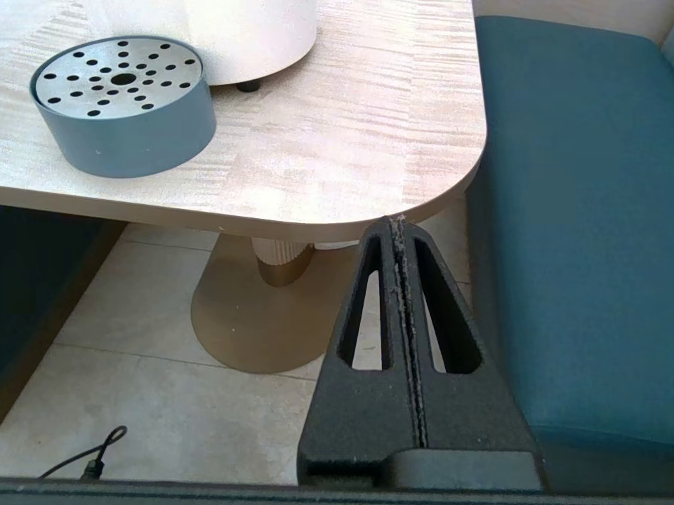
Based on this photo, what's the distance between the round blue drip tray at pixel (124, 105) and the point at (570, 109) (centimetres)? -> I get 90.9 cm.
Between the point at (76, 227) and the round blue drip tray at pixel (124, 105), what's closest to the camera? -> The round blue drip tray at pixel (124, 105) is the nearer one.
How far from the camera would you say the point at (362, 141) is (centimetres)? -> It's 37.1 cm away.
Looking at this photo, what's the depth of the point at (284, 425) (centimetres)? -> Somewhere near 92.8 cm.
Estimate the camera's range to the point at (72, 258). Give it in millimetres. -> That's 1046 mm.
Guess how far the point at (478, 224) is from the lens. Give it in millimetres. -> The depth is 875 mm.
